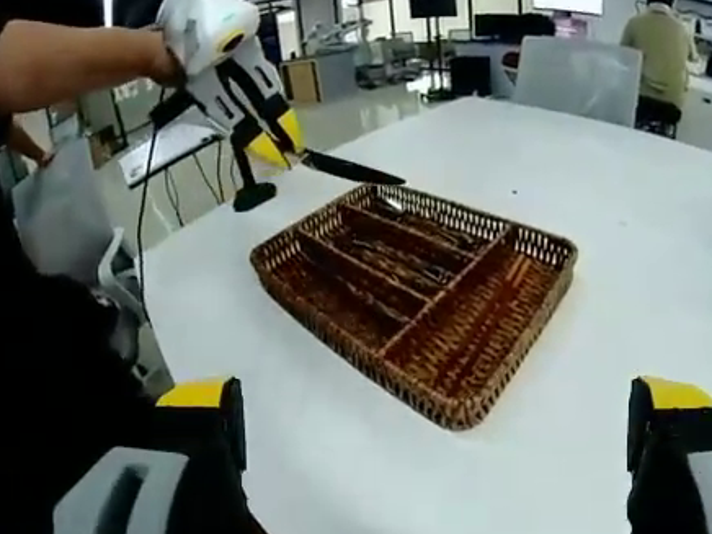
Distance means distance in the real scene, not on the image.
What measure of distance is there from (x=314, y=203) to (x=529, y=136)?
1.837ft

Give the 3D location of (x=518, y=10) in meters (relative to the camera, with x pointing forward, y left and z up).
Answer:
(3.735, -2.264, 3.901)

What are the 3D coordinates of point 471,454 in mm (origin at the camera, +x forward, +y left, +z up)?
(248, -87, -161)

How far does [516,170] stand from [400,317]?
1.412ft

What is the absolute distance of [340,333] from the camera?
1.087 feet

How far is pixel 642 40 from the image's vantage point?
1153mm

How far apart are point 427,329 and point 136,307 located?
88.8 cm

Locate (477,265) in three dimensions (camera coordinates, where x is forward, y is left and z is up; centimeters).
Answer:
(37.2, -13.6, 0.1)

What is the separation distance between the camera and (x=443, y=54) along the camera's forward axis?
4340mm

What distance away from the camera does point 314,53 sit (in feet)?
15.379

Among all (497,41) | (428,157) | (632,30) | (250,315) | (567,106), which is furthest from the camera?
(497,41)

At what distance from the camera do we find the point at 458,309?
37.1 centimetres

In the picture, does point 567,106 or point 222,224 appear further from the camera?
point 567,106

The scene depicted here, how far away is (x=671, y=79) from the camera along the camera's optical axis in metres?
1.157

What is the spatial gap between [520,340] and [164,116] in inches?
15.90

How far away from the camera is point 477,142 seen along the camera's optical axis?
2.476 ft

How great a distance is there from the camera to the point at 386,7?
4.862m

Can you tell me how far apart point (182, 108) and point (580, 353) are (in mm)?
478

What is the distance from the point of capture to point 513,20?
3.348 meters

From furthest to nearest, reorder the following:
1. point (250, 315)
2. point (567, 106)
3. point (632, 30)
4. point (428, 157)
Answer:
point (632, 30) → point (567, 106) → point (428, 157) → point (250, 315)

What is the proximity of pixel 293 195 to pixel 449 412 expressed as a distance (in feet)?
1.823

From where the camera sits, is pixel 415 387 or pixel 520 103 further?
pixel 520 103

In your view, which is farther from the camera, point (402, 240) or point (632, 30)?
point (632, 30)
